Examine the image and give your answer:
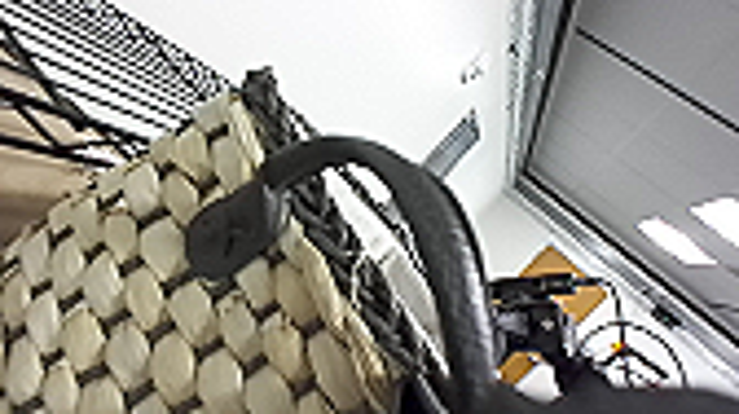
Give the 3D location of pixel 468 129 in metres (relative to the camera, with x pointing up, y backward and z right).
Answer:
(0.416, -1.865, 0.493)

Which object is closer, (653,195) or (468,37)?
(468,37)

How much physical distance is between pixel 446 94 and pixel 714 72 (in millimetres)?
1035

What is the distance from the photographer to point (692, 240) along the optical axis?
2.52 metres

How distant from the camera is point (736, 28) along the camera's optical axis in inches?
51.16

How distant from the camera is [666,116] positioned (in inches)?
73.23

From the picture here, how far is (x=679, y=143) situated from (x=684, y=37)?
654mm

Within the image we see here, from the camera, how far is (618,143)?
229.4 cm

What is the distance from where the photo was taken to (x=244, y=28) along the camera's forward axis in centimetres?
67.4

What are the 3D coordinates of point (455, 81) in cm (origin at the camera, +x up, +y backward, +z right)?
(48.8, -141.0, 32.5)

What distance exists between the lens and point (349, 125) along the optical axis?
1.12m

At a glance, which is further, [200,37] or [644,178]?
[644,178]

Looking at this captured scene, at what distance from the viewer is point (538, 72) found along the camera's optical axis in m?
1.82

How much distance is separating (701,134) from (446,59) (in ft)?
4.53

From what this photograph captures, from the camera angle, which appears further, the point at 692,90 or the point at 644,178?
the point at 644,178

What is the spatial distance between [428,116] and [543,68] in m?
0.75

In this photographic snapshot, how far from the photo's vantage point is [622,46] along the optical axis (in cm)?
172.1
